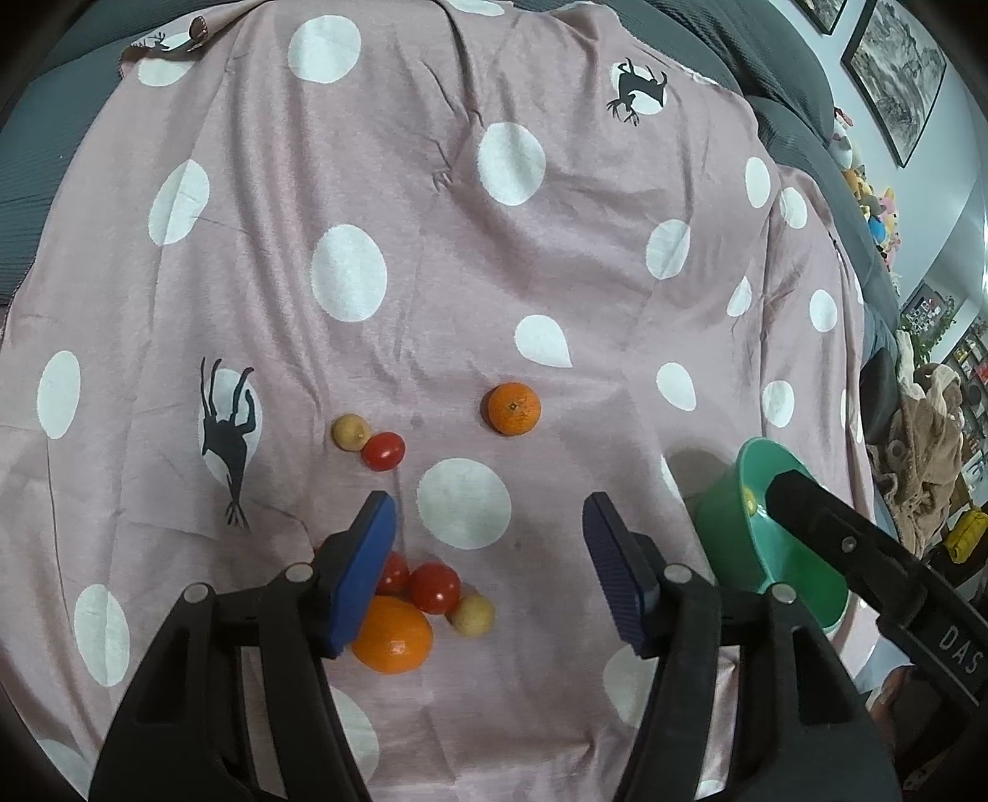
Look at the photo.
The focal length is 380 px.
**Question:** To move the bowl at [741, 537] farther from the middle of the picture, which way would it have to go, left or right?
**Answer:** Right.

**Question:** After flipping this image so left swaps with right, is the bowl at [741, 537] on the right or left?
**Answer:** Left.

